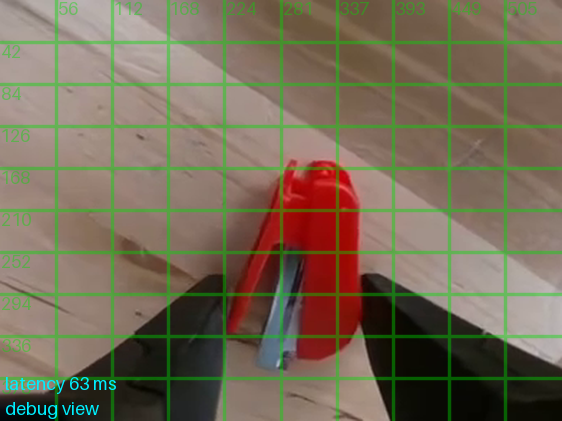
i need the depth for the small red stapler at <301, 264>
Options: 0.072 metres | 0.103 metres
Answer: 0.103 metres
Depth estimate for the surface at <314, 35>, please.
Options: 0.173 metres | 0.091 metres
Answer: 0.091 metres
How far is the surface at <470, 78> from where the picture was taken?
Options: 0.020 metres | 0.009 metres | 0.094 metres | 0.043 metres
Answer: 0.094 metres
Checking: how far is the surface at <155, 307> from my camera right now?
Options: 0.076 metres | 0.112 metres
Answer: 0.112 metres
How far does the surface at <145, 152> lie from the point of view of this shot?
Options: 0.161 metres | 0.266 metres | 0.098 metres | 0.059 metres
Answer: 0.098 metres
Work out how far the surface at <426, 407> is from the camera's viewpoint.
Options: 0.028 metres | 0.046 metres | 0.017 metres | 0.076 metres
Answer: 0.076 metres
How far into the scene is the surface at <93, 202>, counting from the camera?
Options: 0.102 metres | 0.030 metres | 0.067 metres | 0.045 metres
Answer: 0.102 metres
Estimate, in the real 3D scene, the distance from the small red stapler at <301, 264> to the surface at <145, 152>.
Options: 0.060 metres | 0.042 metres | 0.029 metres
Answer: 0.042 metres
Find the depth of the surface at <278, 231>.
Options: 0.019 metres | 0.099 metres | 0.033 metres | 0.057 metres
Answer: 0.099 metres
